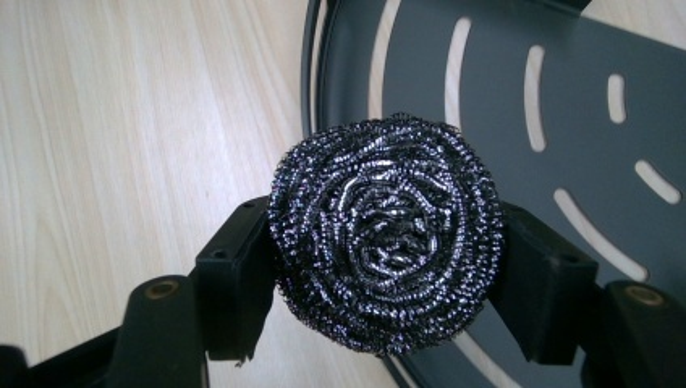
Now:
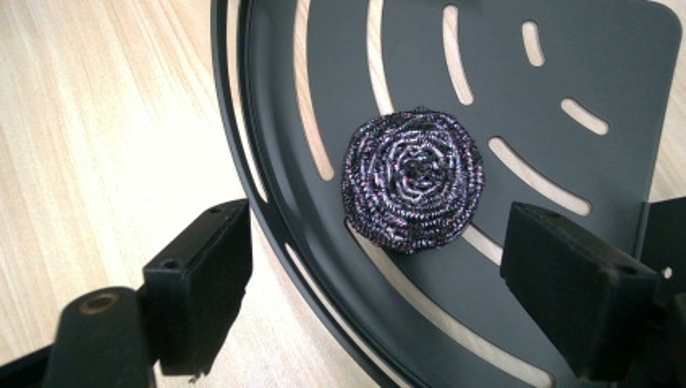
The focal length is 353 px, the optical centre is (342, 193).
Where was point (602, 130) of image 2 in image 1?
[673, 198]
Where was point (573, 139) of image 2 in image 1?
[641, 204]
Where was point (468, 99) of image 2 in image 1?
[540, 145]
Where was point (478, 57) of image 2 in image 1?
[557, 104]
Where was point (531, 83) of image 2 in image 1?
[608, 139]
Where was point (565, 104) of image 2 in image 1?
[639, 166]
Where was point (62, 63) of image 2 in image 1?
[140, 45]
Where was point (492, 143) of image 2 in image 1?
[557, 194]
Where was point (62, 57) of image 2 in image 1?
[141, 39]
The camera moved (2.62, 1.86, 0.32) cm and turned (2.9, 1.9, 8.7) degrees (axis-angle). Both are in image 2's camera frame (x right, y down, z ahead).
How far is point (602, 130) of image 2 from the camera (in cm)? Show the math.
Match in image 1: (673, 198)
Lens distortion: small
With the camera's turn undone = (673, 198) rotated by (-2.9, -1.9, -8.7) degrees = (650, 168)
Shift in x = 650 - 602 = 48 px
Pixels from centre = 650 - 342 = 308 px
Depth = (focal length × move right - pixels from centre × move ahead) / shift = (353 × 2.62 - 308 × 0.32) / 48 = (924.86 - 98.56) / 48 = 826.3 / 48 = 17.2 cm
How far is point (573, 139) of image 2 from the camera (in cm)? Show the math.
Match in image 1: (641, 204)
Lens distortion: small
With the camera's turn undone = (641, 204) rotated by (-2.9, -1.9, -8.7) degrees = (621, 178)
Shift in x = 621 - 573 = 48 px
Pixels from centre = 621 - 342 = 279 px
Depth = (focal length × move right - pixels from centre × move ahead) / shift = (353 × 2.62 - 279 × 0.32) / 48 = (924.86 - 89.28) / 48 = 835.58 / 48 = 17.4 cm
